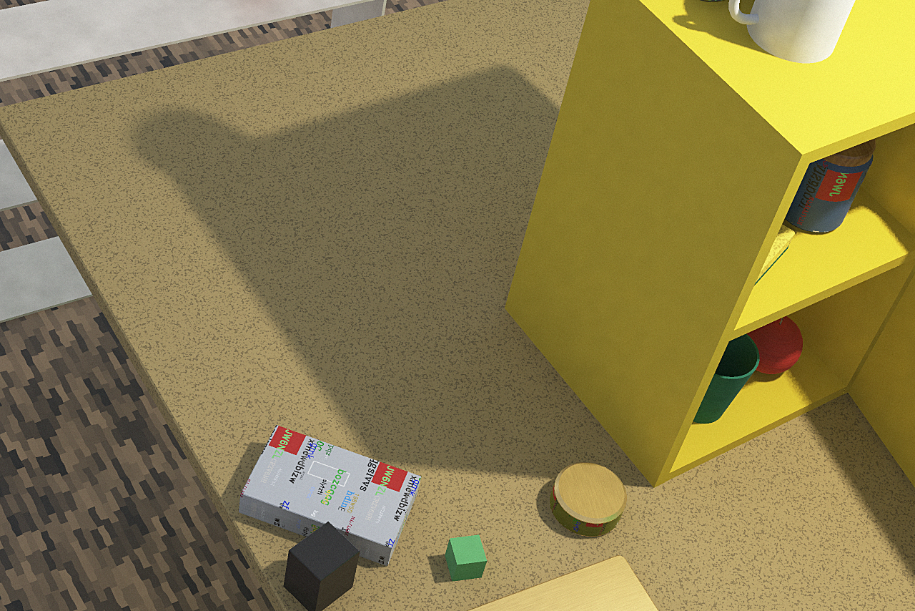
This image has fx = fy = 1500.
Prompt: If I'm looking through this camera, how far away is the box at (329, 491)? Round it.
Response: about 1.7 metres

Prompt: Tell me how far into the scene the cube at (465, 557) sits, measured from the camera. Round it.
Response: about 1.6 metres

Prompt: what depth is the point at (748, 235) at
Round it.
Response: about 1.5 metres

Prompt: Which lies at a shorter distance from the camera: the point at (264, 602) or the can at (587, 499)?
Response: the can at (587, 499)

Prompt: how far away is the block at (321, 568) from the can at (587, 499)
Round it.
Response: about 0.3 metres

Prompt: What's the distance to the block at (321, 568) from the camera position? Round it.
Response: about 1.5 metres

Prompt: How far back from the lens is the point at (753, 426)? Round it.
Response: about 1.8 metres

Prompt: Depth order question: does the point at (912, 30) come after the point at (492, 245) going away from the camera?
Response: no

